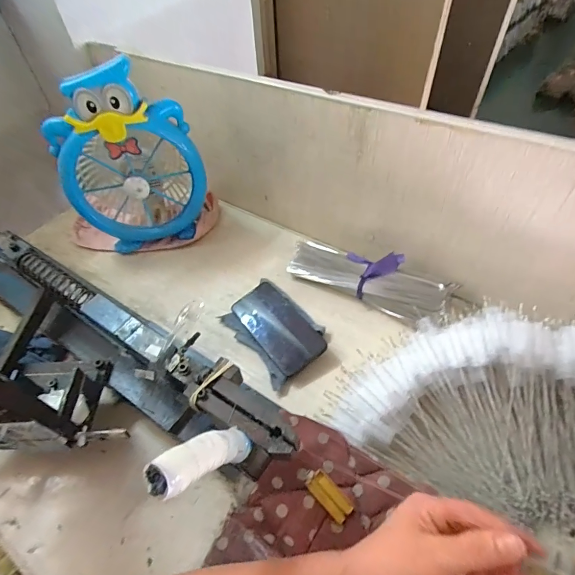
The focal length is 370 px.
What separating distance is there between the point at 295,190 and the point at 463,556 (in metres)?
0.537

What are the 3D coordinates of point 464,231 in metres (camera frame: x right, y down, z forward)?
(0.246, -0.078, 0.513)

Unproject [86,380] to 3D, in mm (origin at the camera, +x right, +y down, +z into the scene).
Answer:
(-240, 111, 439)

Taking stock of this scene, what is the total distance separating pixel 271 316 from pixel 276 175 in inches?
9.97

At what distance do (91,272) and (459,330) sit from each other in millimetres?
612

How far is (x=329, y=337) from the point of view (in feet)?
1.866

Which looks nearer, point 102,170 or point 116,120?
point 116,120

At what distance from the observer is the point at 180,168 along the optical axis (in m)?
0.732

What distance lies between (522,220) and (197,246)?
1.737ft

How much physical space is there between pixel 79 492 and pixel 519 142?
0.659 meters

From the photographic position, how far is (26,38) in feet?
2.668

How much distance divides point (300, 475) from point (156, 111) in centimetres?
54.6

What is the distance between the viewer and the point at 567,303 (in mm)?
494

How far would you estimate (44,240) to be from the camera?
29.03 inches

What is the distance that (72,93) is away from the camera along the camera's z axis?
0.494 metres

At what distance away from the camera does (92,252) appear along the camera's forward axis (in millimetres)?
743

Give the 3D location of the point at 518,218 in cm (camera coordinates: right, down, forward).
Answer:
(28.9, -8.7, 46.1)

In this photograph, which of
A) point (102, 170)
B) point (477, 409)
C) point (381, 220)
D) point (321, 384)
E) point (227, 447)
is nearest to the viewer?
point (227, 447)

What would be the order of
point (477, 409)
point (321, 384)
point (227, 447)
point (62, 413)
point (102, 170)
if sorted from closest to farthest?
point (227, 447)
point (62, 413)
point (477, 409)
point (321, 384)
point (102, 170)

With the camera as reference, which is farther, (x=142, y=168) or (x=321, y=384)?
(x=142, y=168)

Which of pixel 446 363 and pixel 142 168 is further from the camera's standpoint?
pixel 142 168

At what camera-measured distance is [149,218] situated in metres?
0.729

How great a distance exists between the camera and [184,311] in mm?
388
